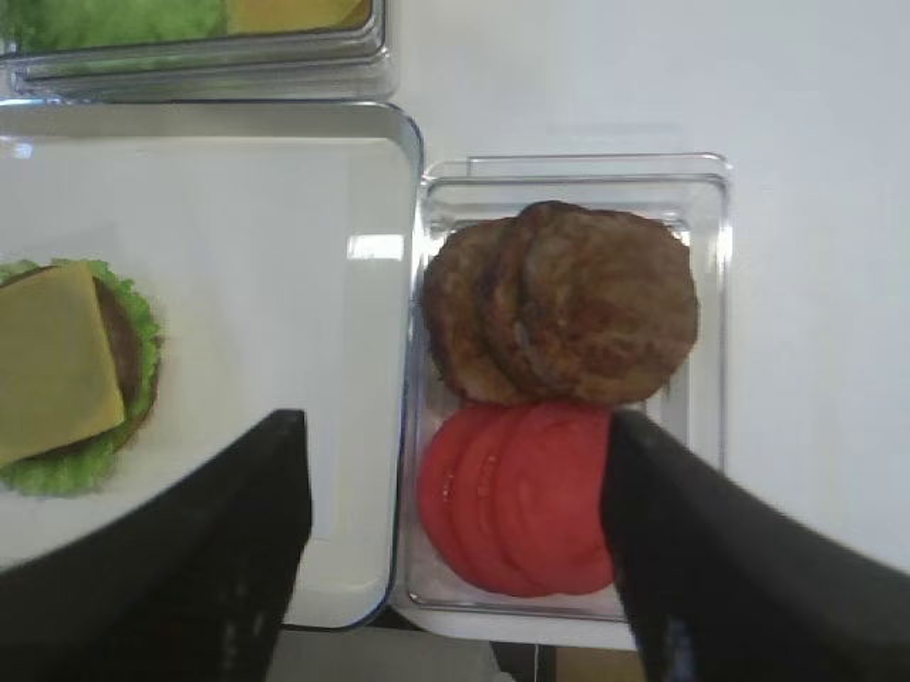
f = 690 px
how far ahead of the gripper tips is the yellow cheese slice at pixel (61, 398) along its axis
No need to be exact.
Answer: 18 cm
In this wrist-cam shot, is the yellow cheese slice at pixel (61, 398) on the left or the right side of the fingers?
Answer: left
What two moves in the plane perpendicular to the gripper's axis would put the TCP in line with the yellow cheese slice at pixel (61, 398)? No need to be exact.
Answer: left 18 cm / down 9 cm
